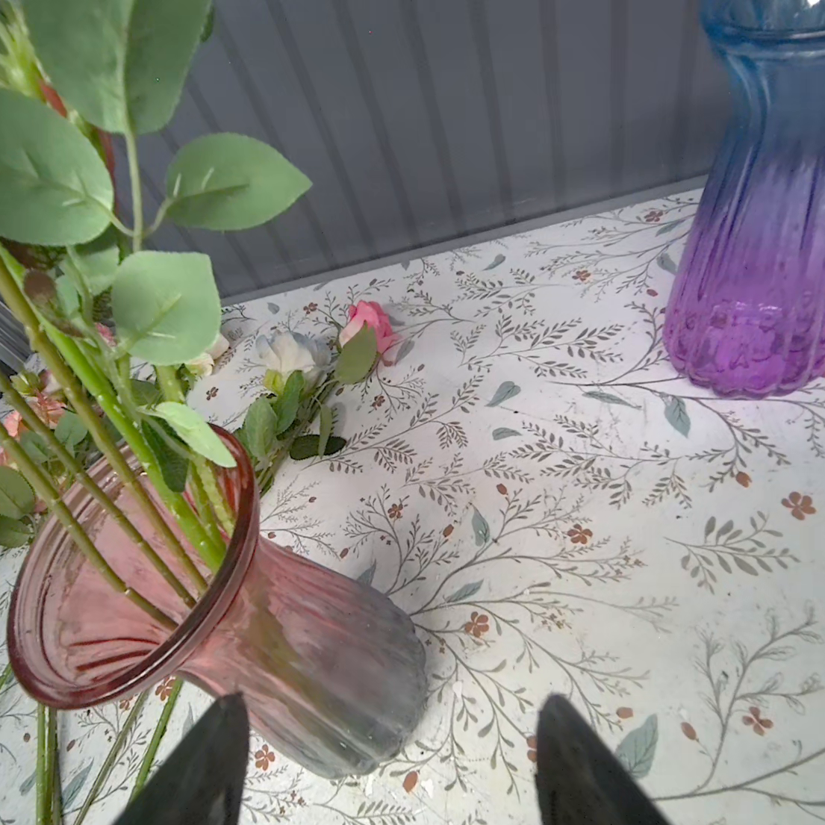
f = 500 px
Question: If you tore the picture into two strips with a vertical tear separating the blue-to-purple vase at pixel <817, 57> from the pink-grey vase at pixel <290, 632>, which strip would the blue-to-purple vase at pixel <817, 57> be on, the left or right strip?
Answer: right

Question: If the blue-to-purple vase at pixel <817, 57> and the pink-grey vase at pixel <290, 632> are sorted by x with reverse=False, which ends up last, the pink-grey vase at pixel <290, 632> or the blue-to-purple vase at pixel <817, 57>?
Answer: the blue-to-purple vase

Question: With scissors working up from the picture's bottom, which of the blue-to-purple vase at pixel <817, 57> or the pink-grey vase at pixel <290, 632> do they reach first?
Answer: the pink-grey vase

